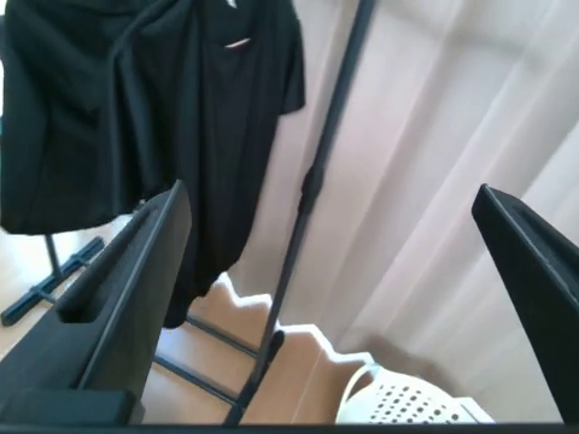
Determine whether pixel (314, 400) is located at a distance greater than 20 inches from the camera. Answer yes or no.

yes

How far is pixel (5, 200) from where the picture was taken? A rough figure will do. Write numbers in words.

twenty-two inches

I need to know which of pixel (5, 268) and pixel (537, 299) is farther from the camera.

pixel (5, 268)

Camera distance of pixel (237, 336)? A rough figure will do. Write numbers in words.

fifty inches

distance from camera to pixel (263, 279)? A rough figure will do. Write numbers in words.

fifty inches

